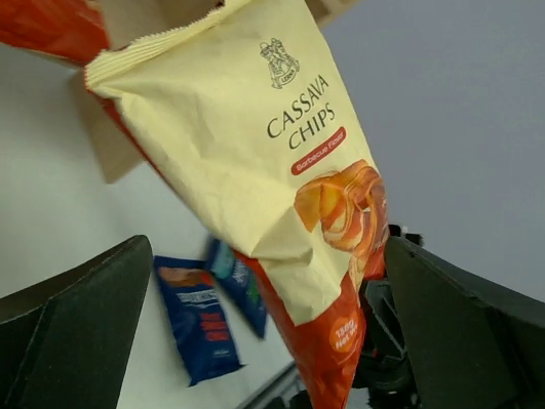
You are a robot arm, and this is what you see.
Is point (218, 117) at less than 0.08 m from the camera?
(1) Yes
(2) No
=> (2)
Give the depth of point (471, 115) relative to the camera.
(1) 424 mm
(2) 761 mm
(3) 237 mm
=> (2)
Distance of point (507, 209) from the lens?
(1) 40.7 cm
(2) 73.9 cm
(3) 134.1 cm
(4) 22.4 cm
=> (2)
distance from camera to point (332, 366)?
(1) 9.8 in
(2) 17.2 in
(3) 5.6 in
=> (1)
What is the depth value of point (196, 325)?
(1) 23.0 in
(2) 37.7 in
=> (1)
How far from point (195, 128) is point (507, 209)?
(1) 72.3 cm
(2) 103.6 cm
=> (1)
